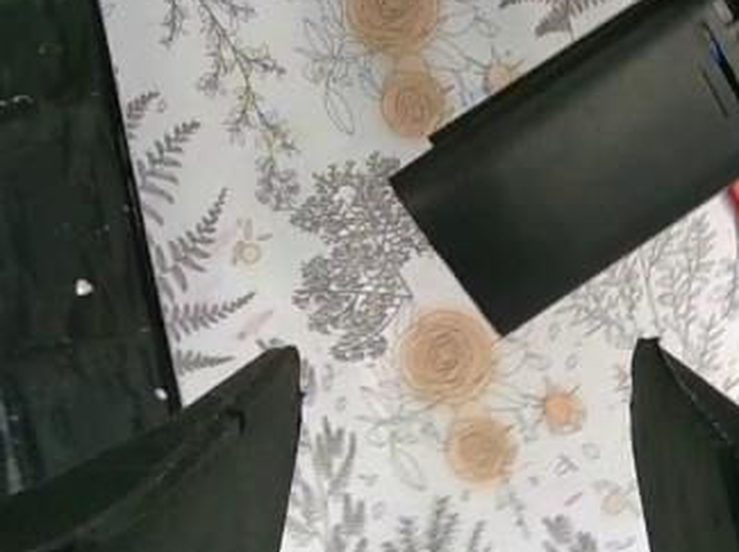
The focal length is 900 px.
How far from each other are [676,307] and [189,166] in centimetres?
21.2

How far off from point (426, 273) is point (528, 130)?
0.710ft

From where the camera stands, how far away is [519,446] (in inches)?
14.83

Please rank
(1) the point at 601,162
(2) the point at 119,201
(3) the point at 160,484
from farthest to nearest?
(2) the point at 119,201 → (1) the point at 601,162 → (3) the point at 160,484

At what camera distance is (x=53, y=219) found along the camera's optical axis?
1.210 ft

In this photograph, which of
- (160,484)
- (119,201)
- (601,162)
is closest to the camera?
(160,484)

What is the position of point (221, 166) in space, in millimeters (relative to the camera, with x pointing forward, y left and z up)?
(367, 58, 44)

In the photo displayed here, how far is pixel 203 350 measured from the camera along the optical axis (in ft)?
1.22

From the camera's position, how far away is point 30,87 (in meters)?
0.37

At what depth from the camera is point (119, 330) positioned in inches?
14.66

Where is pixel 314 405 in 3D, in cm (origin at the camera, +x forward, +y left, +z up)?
(37.3, 2.1, -5.3)

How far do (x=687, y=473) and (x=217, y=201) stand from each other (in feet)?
0.94

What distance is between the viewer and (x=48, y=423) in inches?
14.70

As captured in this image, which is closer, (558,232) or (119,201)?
(558,232)

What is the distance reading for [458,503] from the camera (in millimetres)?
377

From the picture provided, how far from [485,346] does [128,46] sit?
188 mm

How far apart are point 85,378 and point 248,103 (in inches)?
5.04

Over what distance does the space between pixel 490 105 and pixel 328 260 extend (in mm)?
211

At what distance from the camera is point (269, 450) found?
0.418ft

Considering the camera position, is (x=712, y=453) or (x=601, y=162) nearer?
(x=712, y=453)

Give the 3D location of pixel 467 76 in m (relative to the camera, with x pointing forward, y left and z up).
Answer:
(0.368, -0.041, 0.083)

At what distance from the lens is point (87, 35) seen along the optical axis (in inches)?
14.43

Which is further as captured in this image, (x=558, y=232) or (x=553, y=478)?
(x=553, y=478)
